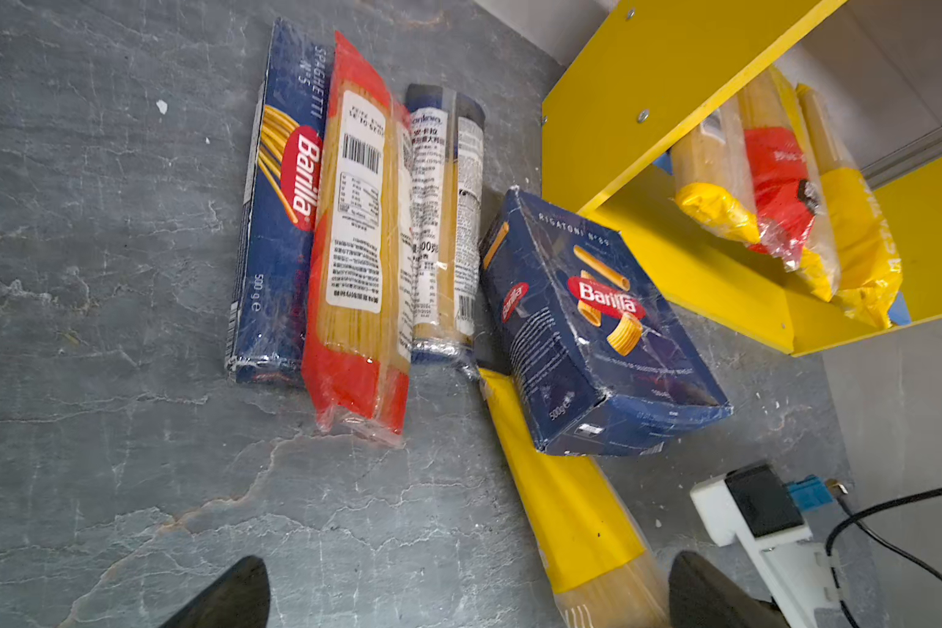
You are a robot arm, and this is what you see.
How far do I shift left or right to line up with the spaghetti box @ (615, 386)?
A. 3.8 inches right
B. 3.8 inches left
A
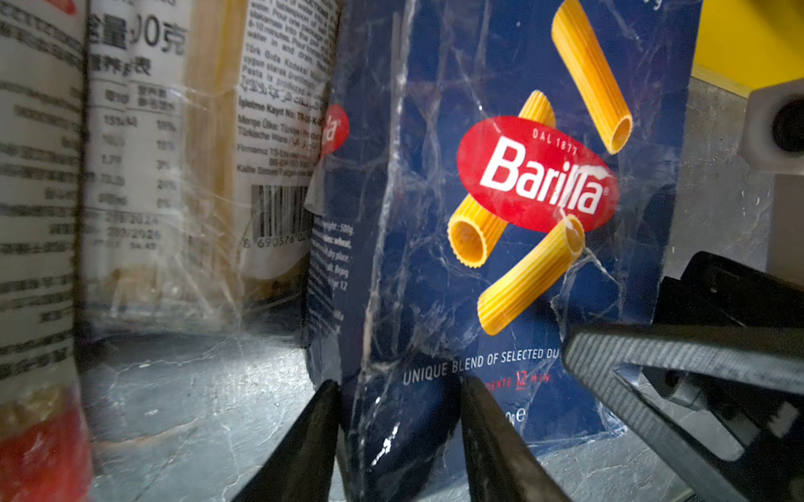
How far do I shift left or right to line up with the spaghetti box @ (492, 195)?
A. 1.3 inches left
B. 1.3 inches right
B
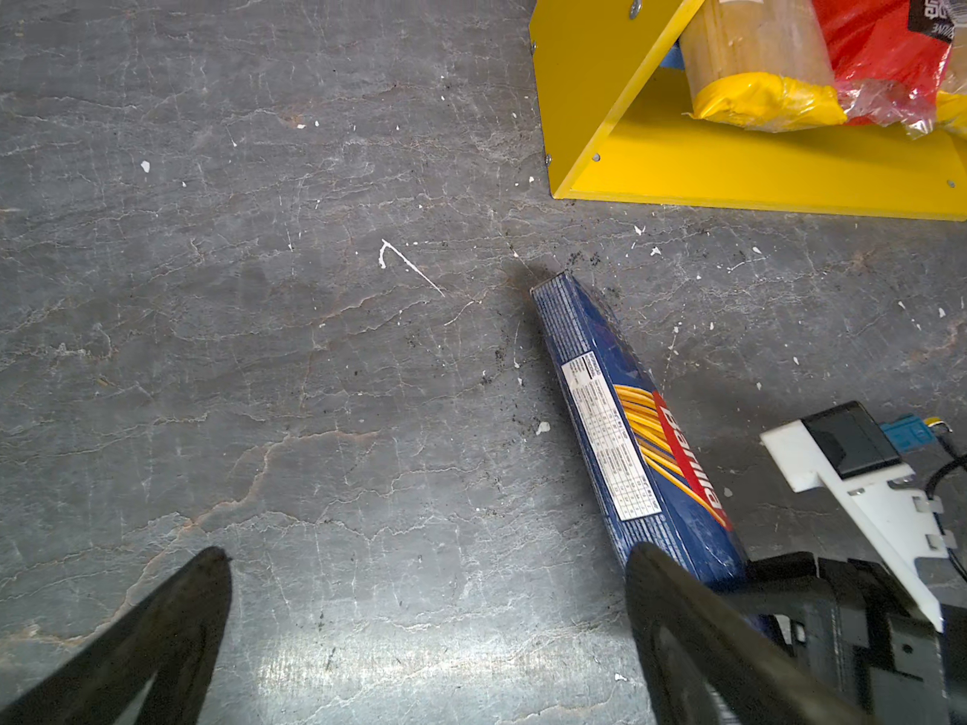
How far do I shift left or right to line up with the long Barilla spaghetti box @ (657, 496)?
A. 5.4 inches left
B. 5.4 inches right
B
